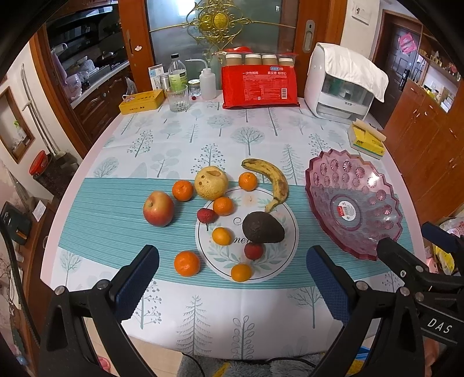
Does nudging the banana toward the right edge of the picture mean closing in on the apple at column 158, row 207 sideways? -> no
True or false: from the camera, it is false that the apple is right of the banana? -> true
If this photo were flipped upside down, would the avocado appear below the banana? -> no
